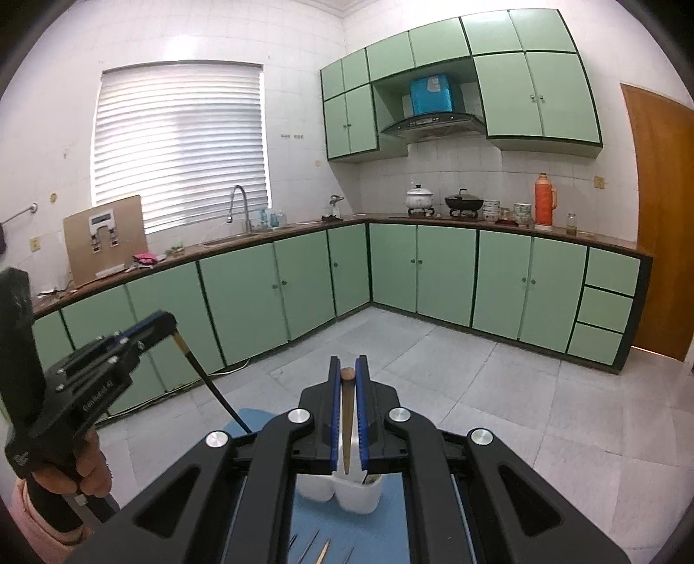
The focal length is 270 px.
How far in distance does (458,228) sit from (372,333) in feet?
3.10

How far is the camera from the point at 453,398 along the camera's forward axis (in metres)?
1.19

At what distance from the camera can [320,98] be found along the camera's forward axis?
6.831 ft

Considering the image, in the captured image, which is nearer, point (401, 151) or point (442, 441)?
point (442, 441)

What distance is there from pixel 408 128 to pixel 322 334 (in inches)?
65.61

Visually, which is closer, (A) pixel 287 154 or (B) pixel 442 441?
(B) pixel 442 441

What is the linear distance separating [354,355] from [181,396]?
3.671ft

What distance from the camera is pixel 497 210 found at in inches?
56.47

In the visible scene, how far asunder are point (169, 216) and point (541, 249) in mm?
2378

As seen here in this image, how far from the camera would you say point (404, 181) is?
2316 millimetres

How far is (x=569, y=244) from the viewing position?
1067mm

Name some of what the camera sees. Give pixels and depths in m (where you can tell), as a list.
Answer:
- holder (342,488): 0.288 m
- mat (390,529)
- brown wooden chopstick (345,425)

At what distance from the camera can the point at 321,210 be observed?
2403 millimetres

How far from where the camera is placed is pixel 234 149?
1700mm

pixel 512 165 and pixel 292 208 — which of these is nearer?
pixel 512 165

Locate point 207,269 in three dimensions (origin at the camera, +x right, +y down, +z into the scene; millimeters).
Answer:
(-755, -141, 1302)

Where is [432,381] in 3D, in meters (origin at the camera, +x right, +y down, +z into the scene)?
(0.459, 0.461, 1.334)

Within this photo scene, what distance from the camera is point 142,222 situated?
1.13 meters
